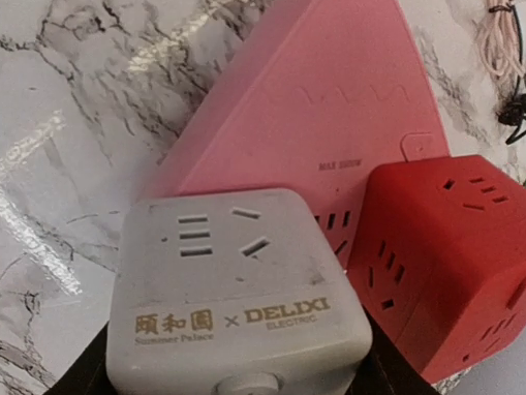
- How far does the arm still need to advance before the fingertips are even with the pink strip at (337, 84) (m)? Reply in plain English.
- Moving straight along its axis, the tool tip reaches the level of the pink strip at (337, 84) after 0.038 meters.
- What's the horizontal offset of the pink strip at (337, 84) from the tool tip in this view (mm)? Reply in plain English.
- Lining my fingers up with the pink strip at (337, 84) takes a sideways move of 32 millimeters to the right.
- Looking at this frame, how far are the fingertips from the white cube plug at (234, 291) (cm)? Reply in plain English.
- Distance from the claw tips to the white cube plug at (234, 291) is estimated at 3.4 centimeters.
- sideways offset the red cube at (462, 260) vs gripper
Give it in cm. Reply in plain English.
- With respect to the gripper tips, the lateral displacement of the red cube at (462, 260) is 5.9 centimeters to the right.
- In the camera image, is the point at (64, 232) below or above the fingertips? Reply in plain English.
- In the camera image, the point at (64, 232) is above the fingertips.
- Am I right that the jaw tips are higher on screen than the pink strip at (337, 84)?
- No.
